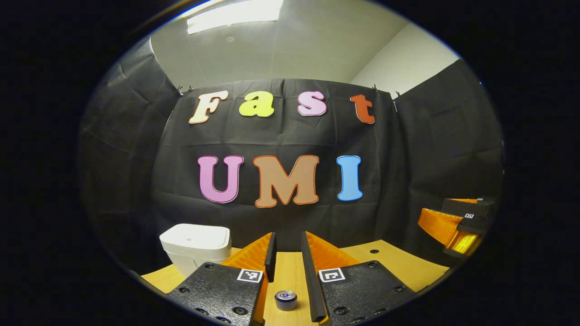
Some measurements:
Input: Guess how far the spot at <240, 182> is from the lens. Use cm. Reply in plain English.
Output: The range from the camera to the spot at <240, 182> is 71.4 centimetres.
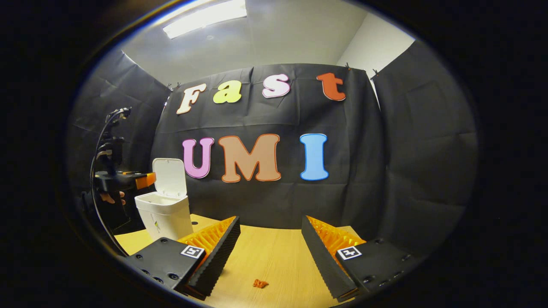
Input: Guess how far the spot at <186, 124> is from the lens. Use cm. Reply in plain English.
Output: The range from the camera to the spot at <186, 124> is 89.1 centimetres.
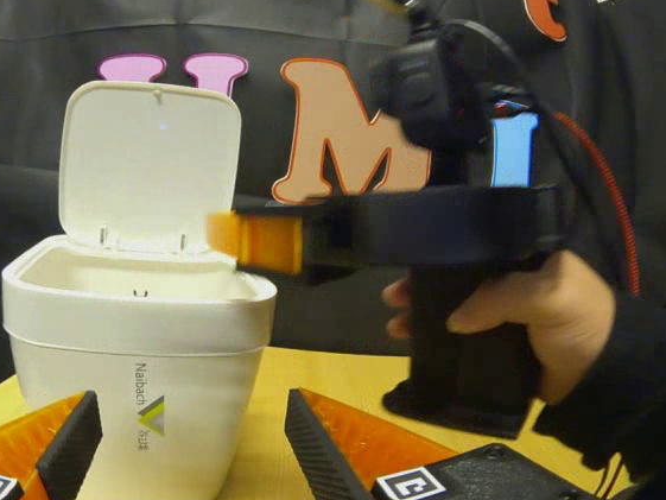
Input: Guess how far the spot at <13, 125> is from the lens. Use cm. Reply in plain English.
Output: The range from the camera to the spot at <13, 125> is 54.0 centimetres.
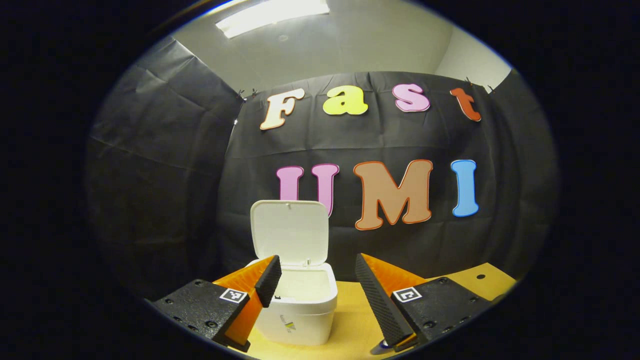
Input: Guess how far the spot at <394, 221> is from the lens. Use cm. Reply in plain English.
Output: The range from the camera to the spot at <394, 221> is 56.1 centimetres.
